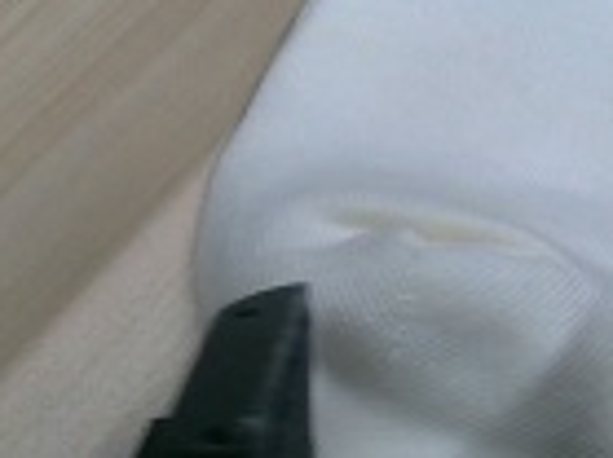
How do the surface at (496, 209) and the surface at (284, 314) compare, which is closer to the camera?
the surface at (284, 314)

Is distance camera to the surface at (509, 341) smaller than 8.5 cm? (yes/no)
no

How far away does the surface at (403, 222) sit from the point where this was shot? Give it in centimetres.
10.9 cm

